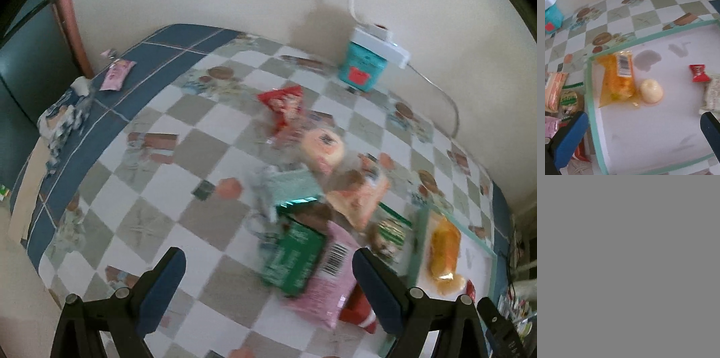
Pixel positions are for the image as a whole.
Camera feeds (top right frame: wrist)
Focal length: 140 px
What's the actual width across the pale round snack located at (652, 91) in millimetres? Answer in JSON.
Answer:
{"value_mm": 37}
